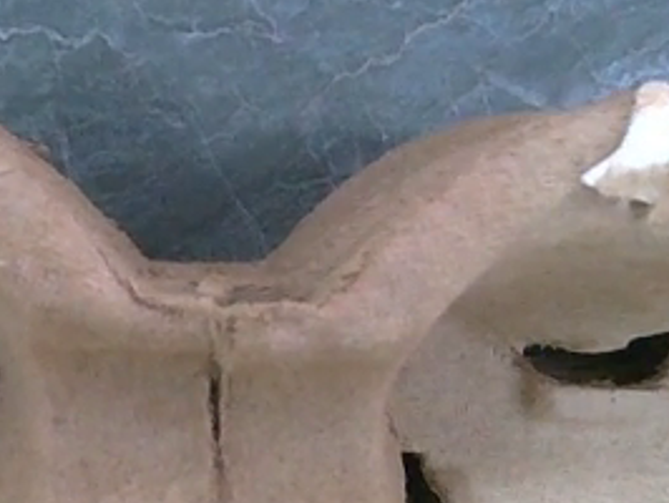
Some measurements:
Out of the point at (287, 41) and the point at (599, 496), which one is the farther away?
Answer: point at (287, 41)
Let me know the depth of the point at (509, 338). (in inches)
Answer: 4.0
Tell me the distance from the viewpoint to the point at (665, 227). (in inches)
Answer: 3.2
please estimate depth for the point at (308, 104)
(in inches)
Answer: 5.9
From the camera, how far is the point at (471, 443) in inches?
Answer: 4.1
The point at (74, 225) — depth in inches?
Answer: 2.8
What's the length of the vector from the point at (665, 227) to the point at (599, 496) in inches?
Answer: 1.6
